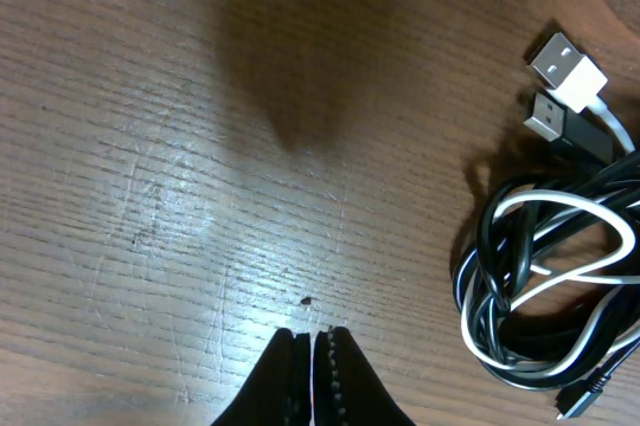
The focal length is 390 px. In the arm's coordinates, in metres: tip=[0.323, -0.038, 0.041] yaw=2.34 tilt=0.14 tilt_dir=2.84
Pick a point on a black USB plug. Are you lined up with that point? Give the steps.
Black USB plug: at (577, 140)
Where the gripper would land: (294, 250)
Gap right in the picture ~ 0.092 m
Gap up in the picture ~ 0.043 m
Picture right, in the arm's axes = (cos(yaw), sin(yaw)) = (cos(2.34), sin(2.34)) = (-0.696, 0.718)
Picture up, in the arm's axes = (-sin(yaw), cos(yaw)) = (-0.718, -0.696)
Move = gap right * picture right + gap up * picture up = 0.092 * (-0.696, 0.718) + 0.043 * (-0.718, -0.696) = (-0.095, 0.036) m
New position = tip + move = (0.323, -0.038) + (-0.095, 0.036) = (0.228, -0.002) m
Length of the move = sqrt((-0.095)**2 + 0.036**2) = 0.102 m
Lined up (within 0.02 m)? 0.102 >= 0.02, so no
